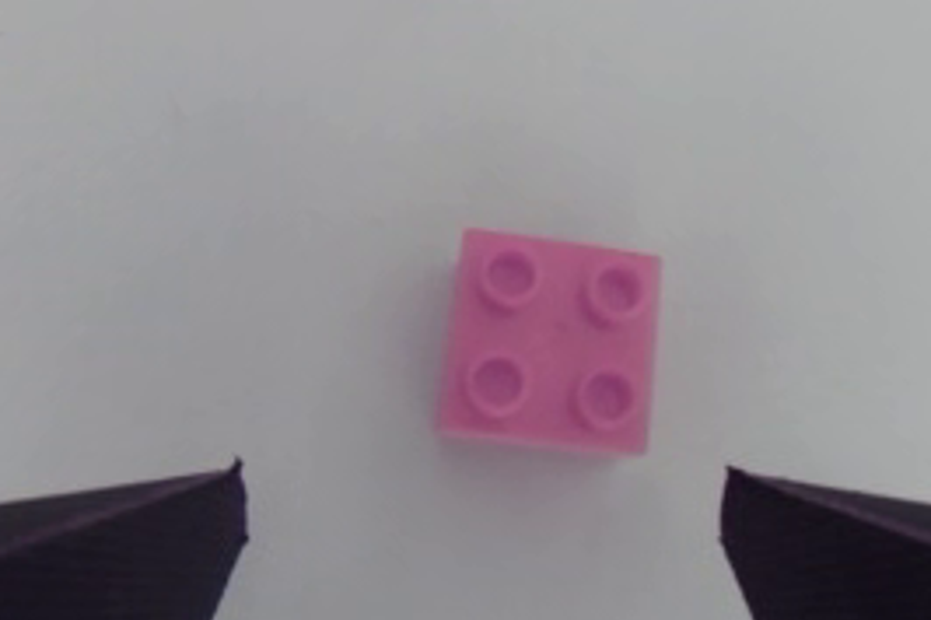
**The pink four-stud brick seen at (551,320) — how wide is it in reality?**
Roughly 3.0 cm.

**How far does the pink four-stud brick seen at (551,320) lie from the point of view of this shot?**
Looks like 11.7 cm.

